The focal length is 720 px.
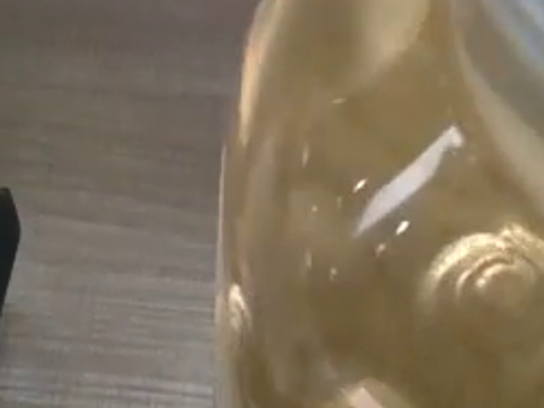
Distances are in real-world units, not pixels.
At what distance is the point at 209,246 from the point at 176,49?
0.230ft

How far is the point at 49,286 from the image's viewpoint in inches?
7.24

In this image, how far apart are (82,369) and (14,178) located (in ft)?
0.198

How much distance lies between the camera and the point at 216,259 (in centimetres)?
19.2

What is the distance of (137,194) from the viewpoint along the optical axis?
0.656 feet

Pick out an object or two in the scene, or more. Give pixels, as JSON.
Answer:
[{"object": "jar", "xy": [461, 336]}]

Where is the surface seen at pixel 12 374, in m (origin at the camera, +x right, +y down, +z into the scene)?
(-0.064, 0.042, 0.172)

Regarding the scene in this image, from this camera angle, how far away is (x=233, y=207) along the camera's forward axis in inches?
7.84

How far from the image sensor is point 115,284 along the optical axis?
0.186 m

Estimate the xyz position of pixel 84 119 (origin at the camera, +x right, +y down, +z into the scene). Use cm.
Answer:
(-5.6, -2.5, 21.1)

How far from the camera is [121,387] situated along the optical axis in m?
0.173

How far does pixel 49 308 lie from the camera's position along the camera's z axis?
0.593 feet

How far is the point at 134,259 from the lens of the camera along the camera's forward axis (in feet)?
0.623
